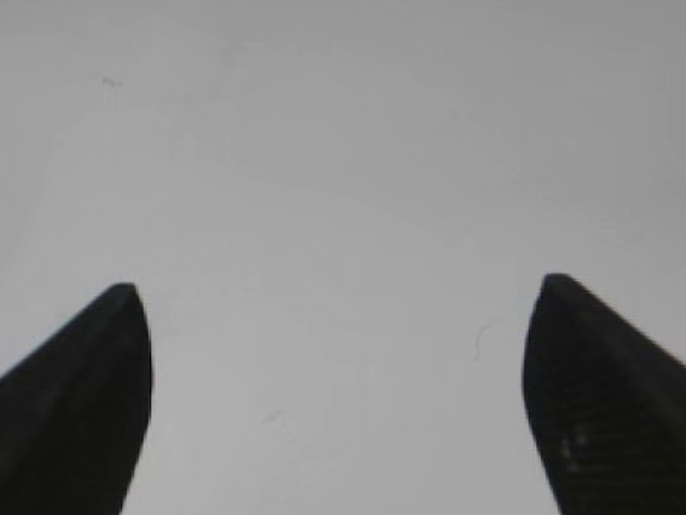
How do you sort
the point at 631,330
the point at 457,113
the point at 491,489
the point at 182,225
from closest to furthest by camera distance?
the point at 631,330, the point at 491,489, the point at 182,225, the point at 457,113

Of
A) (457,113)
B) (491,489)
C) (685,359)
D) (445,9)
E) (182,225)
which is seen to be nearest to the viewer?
(491,489)

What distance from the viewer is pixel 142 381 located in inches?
4.63

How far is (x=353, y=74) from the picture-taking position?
0.44 metres

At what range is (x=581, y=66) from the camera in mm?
442

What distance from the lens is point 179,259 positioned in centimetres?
36.9

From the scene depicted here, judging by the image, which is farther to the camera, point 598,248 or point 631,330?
point 598,248

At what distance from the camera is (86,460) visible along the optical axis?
95mm

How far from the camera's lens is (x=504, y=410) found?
1.087 ft

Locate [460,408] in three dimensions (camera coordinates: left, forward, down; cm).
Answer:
(-5.1, 33.2, 6.5)

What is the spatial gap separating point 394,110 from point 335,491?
21.0 centimetres

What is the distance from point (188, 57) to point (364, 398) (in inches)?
9.18

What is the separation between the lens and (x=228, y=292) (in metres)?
0.36

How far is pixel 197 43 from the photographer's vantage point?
447 mm

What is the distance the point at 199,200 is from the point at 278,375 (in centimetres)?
10.5

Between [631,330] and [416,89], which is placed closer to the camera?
[631,330]

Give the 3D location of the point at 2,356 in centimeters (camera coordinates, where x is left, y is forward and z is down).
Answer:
(15.0, 34.1, 4.3)

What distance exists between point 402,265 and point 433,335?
0.04 m

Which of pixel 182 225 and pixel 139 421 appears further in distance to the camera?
pixel 182 225

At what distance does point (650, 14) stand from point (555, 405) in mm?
430

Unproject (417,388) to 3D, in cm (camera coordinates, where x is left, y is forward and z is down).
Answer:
(-3.3, 33.6, 5.7)

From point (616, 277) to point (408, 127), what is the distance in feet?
0.44

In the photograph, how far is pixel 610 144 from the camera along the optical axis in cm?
41.0
